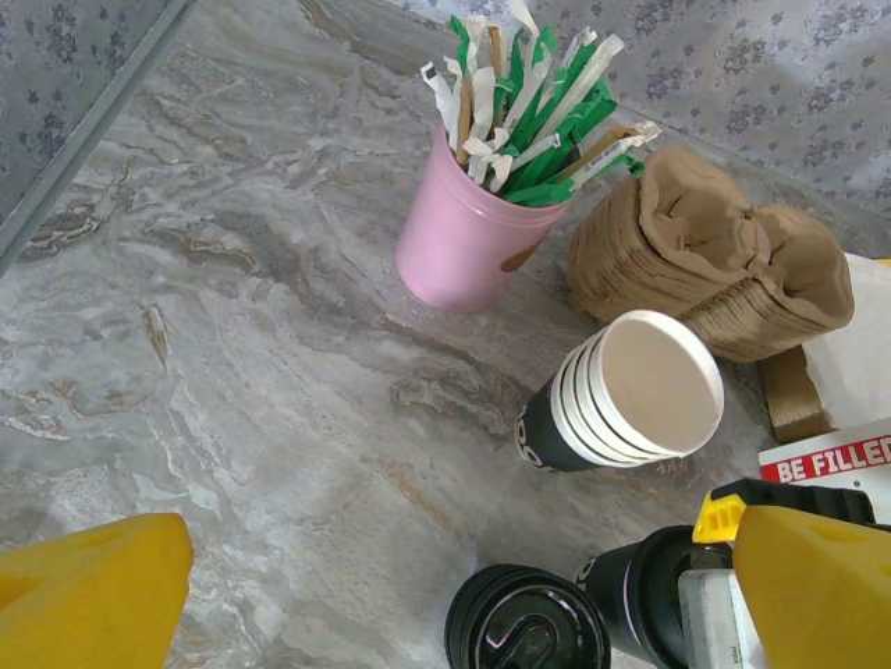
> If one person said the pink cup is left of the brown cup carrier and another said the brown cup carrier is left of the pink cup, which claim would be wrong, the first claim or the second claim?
the second claim
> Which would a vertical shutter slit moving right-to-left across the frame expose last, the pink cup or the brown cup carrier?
the pink cup
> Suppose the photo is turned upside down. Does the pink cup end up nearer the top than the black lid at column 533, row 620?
no
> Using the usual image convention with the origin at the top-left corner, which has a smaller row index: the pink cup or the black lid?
the pink cup
